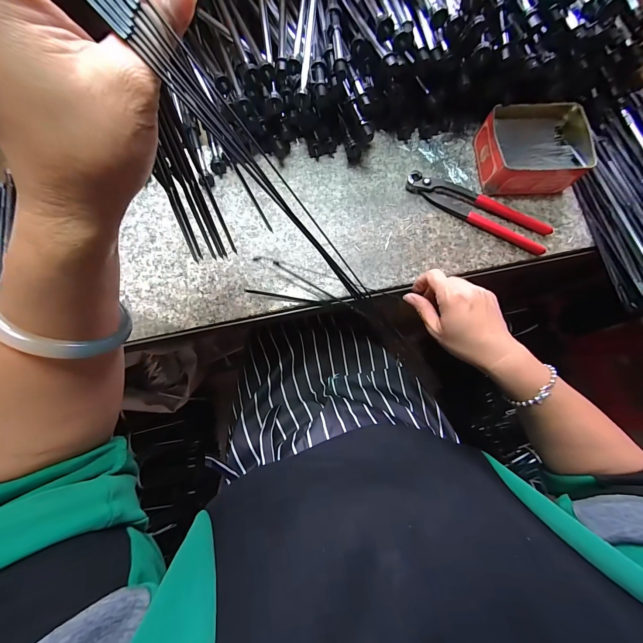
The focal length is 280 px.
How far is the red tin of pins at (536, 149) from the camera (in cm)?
36.8
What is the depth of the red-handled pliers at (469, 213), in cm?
37.1
